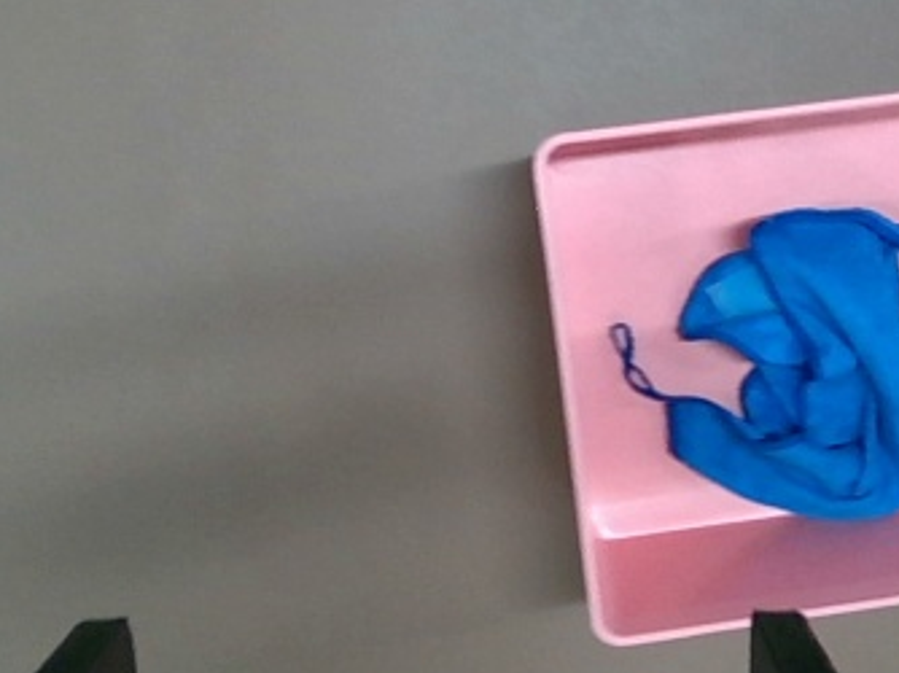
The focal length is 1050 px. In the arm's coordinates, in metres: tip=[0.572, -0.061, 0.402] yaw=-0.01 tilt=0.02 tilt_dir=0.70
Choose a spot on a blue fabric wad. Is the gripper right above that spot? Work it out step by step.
Blue fabric wad: pixel (824, 440)
Where the gripper would land: (475, 286)
Offset right in the picture: about 0.190 m
Offset up in the picture: about -0.084 m
Picture right, in the arm's axes = (cos(yaw), sin(yaw)) = (cos(-0.01), sin(-0.01)) = (1.000, -0.010)
Picture up, in the arm's axes = (-sin(yaw), cos(yaw)) = (0.010, 1.000)
Move = offset right * picture right + offset up * picture up = 0.190 * (1.000, -0.010) + (-0.084) * (0.010, 1.000) = (0.189, -0.086) m
Goal = tip + move = (0.572, -0.061) + (0.189, -0.086) = (0.761, -0.147) m
Distance to move = sqrt(0.189^2 + (-0.086)^2) = 0.208 m
Lined up (within 0.02 m)? 0.208 >= 0.02, so no
